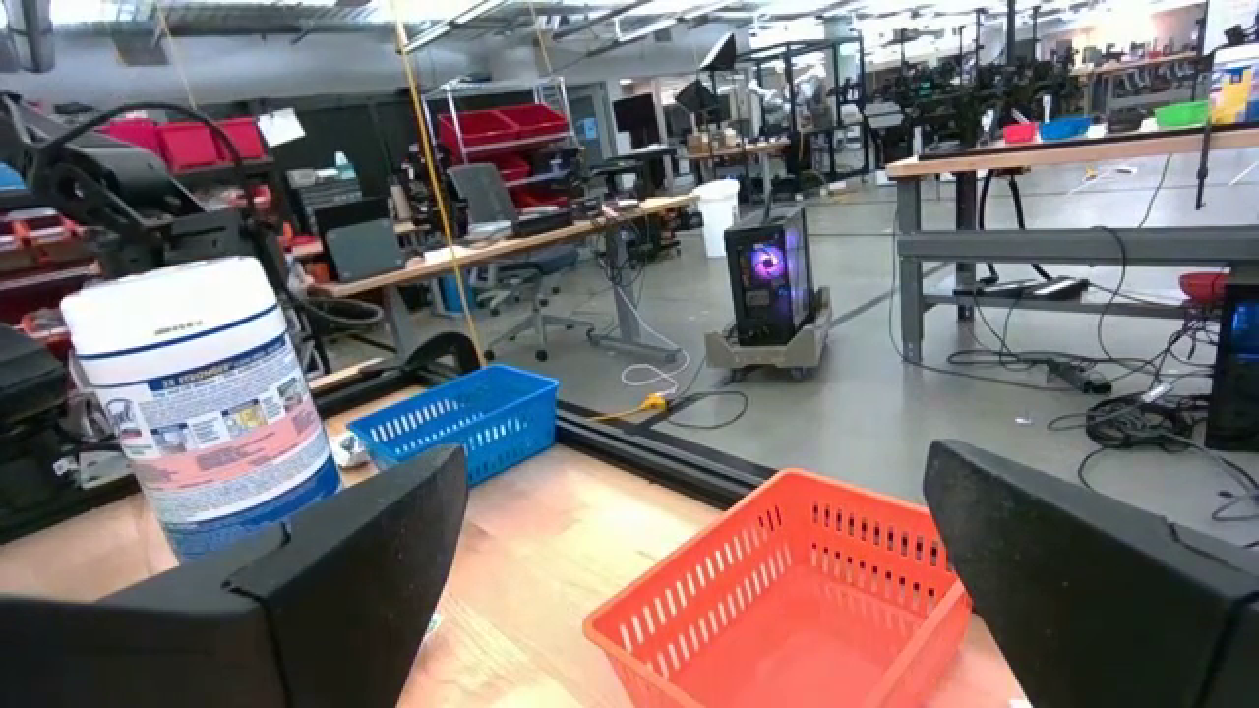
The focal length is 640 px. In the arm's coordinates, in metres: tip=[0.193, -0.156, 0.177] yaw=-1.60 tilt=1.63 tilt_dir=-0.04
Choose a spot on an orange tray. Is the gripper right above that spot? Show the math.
Orange tray: at (801, 610)
Where the gripper would land: below the image
Error right in the image ≈ 0.047 m
Error up in the image ≈ 0.178 m
Image right, in the arm's axes = (cos(yaw), sin(yaw)) = (cos(-1.60), sin(-1.60)) = (-0.029, -1.000)
Image up, in the arm's axes = (-sin(yaw), cos(yaw)) = (1.000, -0.029)
Move = error right × image right + error up × image up = 0.047 × (-0.029, -1.000) + 0.178 × (1.000, -0.029) = (0.177, -0.052) m
Goal = tip + move = (0.193, -0.156) + (0.177, -0.052) = (0.370, -0.208) m
Length of the move = √(0.177² + (-0.052)²) = 0.184 m
Lined up (within 0.02 m)? 0.184 ≥ 0.02, so no
